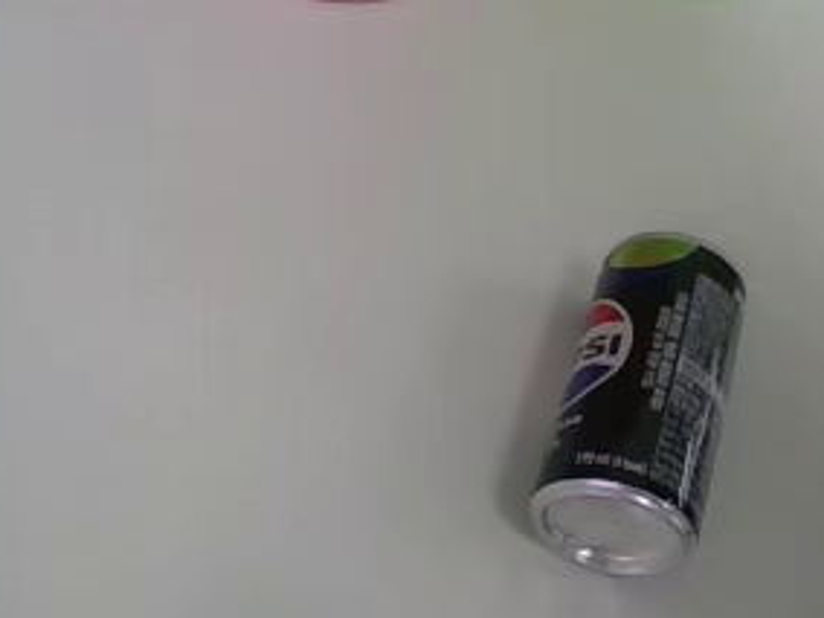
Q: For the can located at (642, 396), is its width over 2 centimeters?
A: yep
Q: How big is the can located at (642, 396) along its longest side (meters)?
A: 0.113 meters
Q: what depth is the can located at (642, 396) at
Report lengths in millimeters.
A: 345 millimeters
